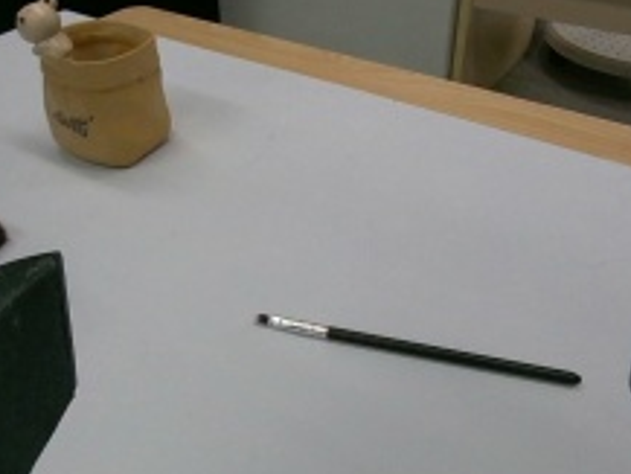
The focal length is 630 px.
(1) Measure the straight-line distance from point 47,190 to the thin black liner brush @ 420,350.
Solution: 26.2 centimeters
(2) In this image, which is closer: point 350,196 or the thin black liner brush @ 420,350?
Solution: the thin black liner brush @ 420,350
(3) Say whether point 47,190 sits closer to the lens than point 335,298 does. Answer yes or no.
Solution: no
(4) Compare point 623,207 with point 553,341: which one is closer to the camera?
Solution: point 553,341
